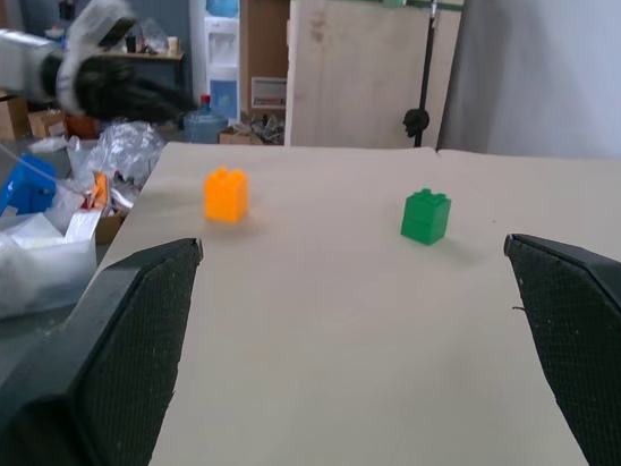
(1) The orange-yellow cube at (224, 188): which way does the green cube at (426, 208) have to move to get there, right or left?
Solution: left
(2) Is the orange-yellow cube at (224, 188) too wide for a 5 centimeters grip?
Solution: no
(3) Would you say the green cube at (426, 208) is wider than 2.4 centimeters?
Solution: yes
